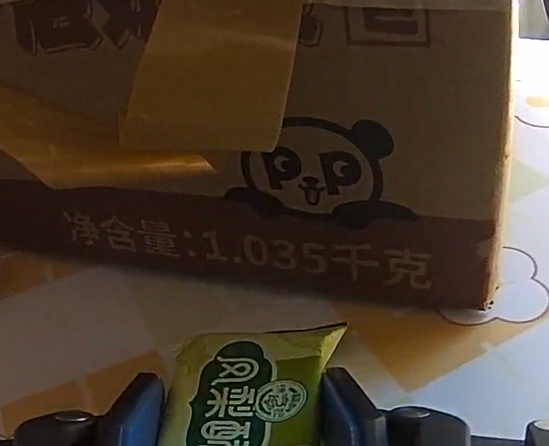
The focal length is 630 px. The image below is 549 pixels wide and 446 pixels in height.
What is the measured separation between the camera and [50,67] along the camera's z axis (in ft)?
0.61

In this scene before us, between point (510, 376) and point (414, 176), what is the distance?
63 millimetres

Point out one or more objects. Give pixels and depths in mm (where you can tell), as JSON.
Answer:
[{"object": "green packet", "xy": [241, 435], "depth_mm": 122}, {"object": "taped cardboard box", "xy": [155, 6]}]

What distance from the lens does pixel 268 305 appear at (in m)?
0.21

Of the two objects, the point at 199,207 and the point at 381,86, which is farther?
the point at 199,207

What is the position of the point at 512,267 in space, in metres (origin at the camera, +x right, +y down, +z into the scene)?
(0.081, 0.015, 0.206)

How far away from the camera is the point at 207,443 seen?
4.76 inches

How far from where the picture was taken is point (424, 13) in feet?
0.46

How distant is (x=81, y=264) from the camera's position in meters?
0.24

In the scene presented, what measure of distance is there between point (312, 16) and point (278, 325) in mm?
97

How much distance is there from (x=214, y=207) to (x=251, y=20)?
0.08m

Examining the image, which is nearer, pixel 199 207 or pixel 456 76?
pixel 456 76

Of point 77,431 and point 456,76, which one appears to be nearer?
point 77,431

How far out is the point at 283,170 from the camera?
7.10 inches

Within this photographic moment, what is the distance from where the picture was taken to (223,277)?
0.22 meters

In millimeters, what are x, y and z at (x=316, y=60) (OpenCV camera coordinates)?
(11, -41, 157)

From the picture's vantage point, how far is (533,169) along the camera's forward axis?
0.25 metres

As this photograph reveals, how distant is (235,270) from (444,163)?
0.08 meters
